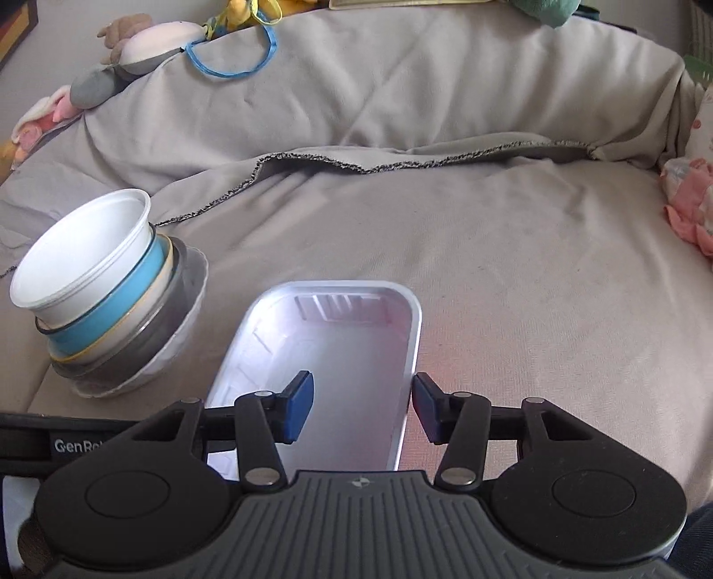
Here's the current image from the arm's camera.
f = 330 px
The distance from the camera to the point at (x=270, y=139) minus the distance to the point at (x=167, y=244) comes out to 262mm.
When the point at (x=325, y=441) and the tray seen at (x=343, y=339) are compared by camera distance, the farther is the tray seen at (x=343, y=339).
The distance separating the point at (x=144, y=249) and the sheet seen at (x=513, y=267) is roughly 295mm.
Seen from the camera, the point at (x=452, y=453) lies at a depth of 65mm.
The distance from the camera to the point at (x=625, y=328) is 197mm.
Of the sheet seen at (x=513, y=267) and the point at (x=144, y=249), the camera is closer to the point at (x=144, y=249).
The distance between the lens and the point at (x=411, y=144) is 507mm.
